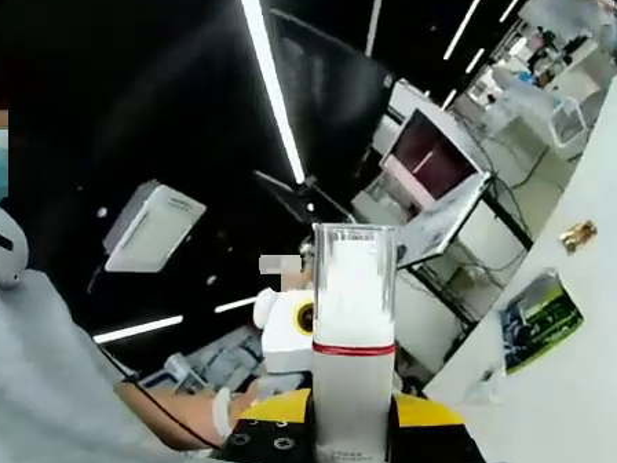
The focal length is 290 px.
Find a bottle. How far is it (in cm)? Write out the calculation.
Position in the image: (353, 369)
Edges: (312, 361), (394, 362)
Span in pixels = √((394 - 312)² + (362 - 361)²) = 82 px
True span ≈ 2.7 cm
Depth = focal length · true span / span in pixels = 290 · 2.7 / 82 = 9.5 cm
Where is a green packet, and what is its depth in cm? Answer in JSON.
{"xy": [536, 319], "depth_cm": 32.1}
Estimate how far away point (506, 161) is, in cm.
314.4
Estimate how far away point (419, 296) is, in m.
1.731
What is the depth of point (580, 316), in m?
0.248
